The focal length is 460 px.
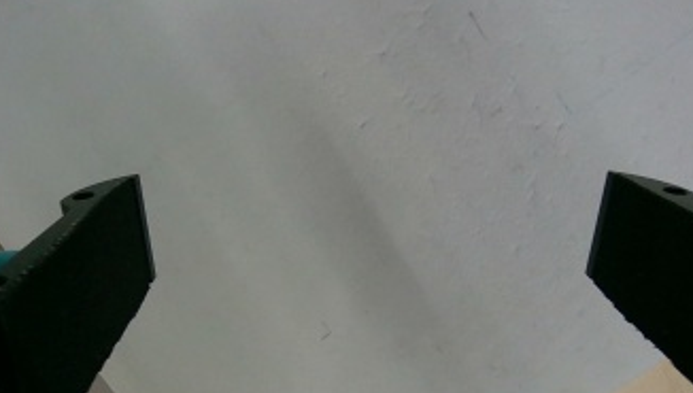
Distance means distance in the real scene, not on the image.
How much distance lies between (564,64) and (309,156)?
0.122 metres

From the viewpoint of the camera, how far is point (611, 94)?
0.213m

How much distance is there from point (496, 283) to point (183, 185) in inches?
5.89

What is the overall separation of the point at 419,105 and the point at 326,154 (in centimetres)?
4.7

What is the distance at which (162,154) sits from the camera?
204 mm

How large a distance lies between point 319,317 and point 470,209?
0.085 m

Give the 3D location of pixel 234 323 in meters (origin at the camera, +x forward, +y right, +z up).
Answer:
(0.211, -0.052, -0.059)

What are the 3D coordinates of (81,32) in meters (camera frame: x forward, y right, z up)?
(0.198, -0.118, 0.073)

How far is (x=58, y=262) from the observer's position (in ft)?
0.218

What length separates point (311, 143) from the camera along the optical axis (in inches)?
8.16

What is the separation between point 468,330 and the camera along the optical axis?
0.713 ft

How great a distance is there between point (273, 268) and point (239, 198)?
3.6 cm

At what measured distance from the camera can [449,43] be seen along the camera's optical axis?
8.16 inches

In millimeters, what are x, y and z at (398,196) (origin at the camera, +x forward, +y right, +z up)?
(211, 23, 0)

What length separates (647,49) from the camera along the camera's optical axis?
0.697 ft

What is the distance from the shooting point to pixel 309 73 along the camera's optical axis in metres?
0.205

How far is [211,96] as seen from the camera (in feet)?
0.667

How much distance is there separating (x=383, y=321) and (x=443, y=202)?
0.201 ft
